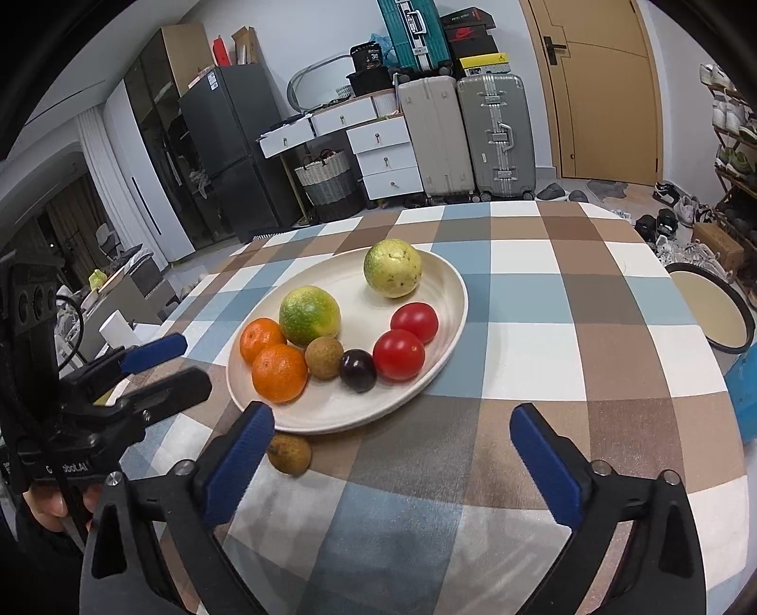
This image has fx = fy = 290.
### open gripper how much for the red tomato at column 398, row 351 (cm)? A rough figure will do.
about 3 centimeters

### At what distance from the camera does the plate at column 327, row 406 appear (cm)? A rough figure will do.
about 18 centimeters

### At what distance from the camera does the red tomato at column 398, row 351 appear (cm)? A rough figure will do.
about 17 centimeters

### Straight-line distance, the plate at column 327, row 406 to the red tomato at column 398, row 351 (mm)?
about 63 millimeters

